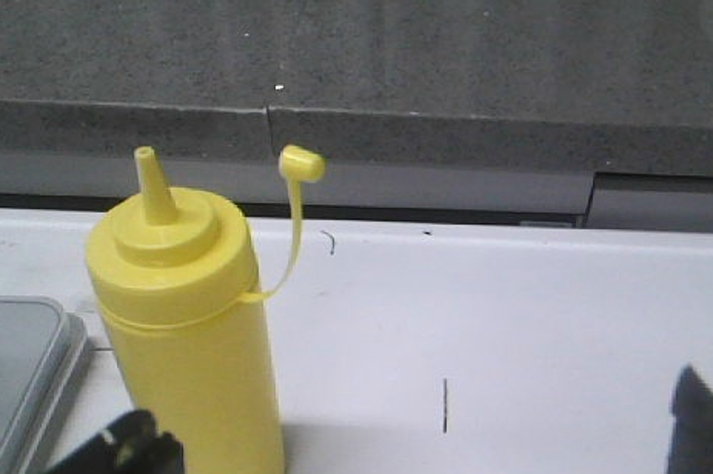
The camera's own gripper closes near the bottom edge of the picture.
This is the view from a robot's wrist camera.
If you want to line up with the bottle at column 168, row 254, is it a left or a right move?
Left

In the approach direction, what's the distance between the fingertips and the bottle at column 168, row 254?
154 millimetres

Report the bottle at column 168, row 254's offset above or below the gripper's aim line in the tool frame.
25 millimetres down

